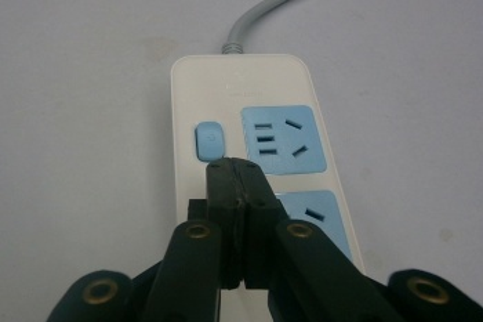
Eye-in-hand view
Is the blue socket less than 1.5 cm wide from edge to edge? No
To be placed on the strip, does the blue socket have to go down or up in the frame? Up
